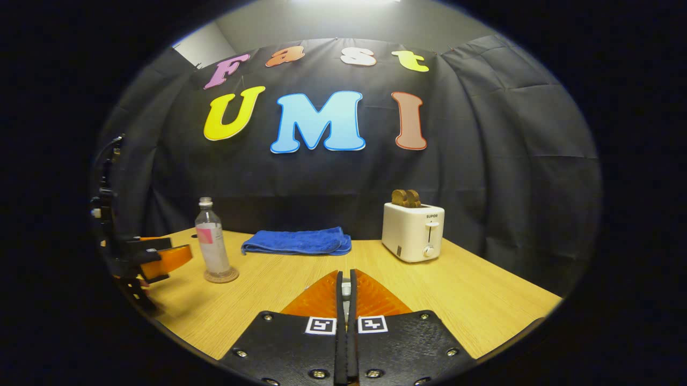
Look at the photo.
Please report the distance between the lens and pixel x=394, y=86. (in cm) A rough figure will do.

From the lens, pixel x=394, y=86 is about 60 centimeters away.

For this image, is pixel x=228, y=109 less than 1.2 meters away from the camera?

Yep

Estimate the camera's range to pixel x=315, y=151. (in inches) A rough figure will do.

Measured from the camera, pixel x=315, y=151 is 24 inches away.

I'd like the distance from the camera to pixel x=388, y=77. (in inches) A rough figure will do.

From the viewpoint of this photo, pixel x=388, y=77 is 24 inches away.

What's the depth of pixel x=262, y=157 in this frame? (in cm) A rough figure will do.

The distance between the lens and pixel x=262, y=157 is 59 centimeters.

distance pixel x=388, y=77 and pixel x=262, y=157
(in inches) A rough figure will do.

The distance from pixel x=388, y=77 to pixel x=262, y=157 is 28 inches.

